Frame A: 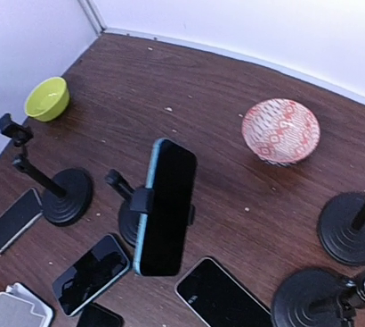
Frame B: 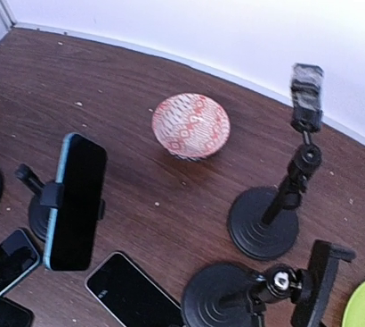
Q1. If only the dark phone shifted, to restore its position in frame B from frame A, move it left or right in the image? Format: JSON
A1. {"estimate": "left"}

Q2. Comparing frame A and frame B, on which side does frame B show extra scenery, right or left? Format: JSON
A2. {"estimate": "right"}

